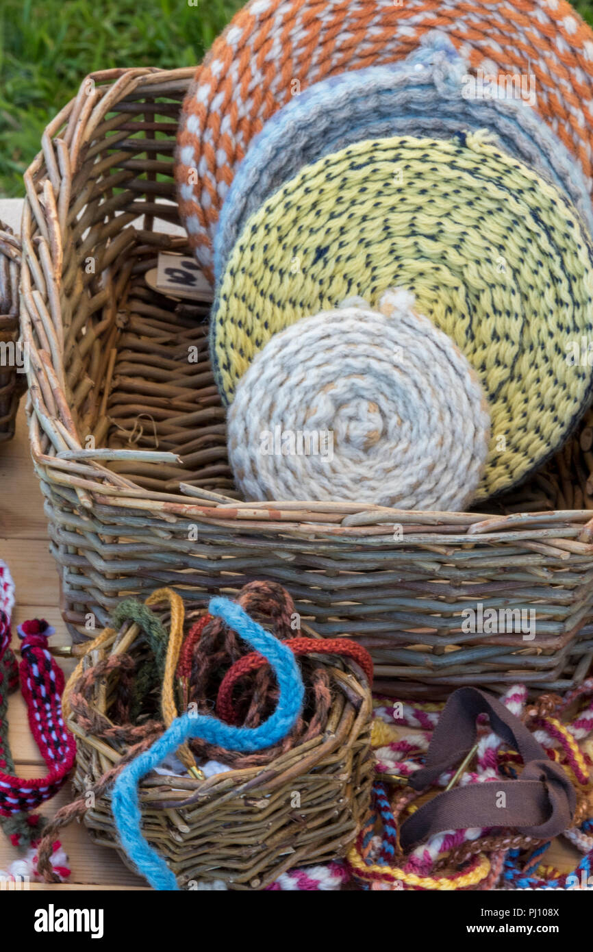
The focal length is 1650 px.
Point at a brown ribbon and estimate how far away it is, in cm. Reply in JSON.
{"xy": [483, 800], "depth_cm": 84.5}
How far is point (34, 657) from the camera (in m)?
0.951
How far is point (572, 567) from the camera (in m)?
0.889
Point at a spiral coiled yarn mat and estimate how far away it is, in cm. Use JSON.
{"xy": [361, 413], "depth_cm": 95.6}
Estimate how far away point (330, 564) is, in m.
0.881
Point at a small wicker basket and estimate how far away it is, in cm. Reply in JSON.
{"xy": [236, 798], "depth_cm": 79.2}
